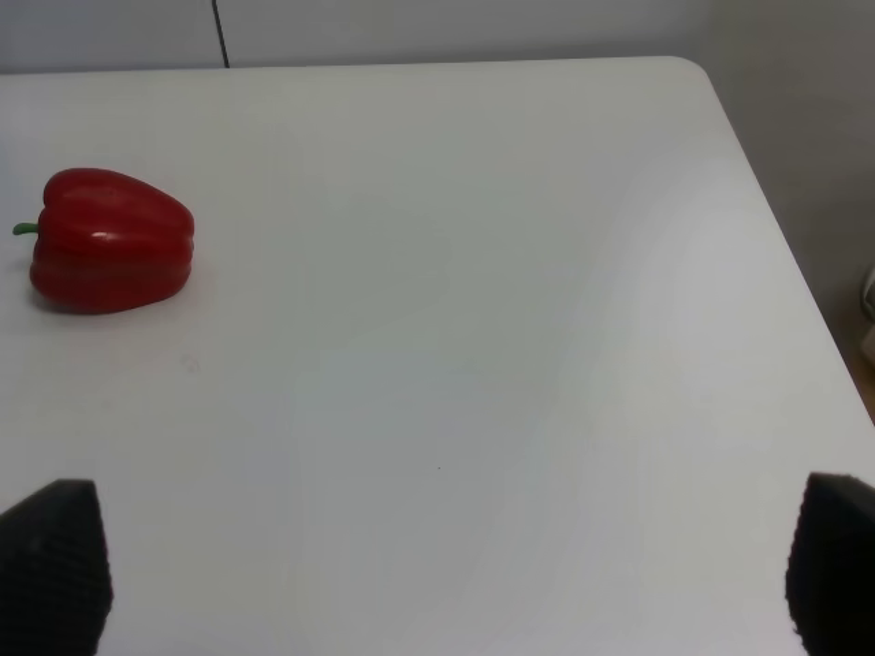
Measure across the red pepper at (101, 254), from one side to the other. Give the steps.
True size ~ 8.2 cm
Edge pixels: (98, 312), (107, 171)
Apparent size = sqrt((107 - 98)**2 + (312 - 171)**2) = 141 px
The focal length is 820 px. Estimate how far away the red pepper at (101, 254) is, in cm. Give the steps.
Distance from the camera = focal length * true size / apparent size = 820 * 8.2 / 141 = 47.7 cm
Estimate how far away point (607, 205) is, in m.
0.562
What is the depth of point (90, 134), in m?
0.614
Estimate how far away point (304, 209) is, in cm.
56.1
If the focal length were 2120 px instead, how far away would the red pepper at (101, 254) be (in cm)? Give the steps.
Distance from the camera = focal length * true size / apparent size = 2120 * 8.2 / 141 = 123.3 cm
